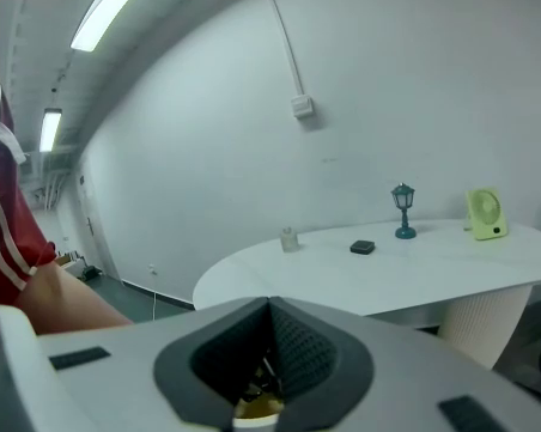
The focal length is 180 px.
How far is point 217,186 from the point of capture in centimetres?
108.1

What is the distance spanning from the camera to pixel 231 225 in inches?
43.94

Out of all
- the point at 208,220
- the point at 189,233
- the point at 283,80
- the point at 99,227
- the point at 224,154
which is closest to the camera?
the point at 283,80

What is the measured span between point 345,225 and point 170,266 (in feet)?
4.996

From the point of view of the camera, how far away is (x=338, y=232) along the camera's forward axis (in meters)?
0.801

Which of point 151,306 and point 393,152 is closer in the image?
point 393,152

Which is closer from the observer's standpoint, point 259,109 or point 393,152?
point 393,152

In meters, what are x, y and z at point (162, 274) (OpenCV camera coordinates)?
(-1.104, 0.610, 1.643)

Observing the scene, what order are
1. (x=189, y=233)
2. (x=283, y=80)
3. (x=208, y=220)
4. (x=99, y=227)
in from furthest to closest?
(x=99, y=227)
(x=189, y=233)
(x=208, y=220)
(x=283, y=80)

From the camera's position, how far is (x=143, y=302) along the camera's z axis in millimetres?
1901

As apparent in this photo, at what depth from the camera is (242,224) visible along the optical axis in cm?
108.1

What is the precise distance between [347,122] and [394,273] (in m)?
0.654

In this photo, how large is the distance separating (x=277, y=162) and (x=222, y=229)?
0.565 metres

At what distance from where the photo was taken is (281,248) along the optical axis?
76.9 cm

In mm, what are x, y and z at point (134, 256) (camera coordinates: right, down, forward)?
(-1613, 500, 1826)

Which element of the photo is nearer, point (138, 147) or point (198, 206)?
point (198, 206)

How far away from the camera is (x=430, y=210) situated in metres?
0.679

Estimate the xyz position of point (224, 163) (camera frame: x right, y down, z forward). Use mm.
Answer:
(-272, -311, 1021)

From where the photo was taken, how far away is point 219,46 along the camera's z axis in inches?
32.69

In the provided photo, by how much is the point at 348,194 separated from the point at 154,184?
1436 mm

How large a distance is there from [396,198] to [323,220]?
37.8 centimetres

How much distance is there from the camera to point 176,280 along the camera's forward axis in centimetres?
155.5

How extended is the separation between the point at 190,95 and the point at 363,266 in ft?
4.375
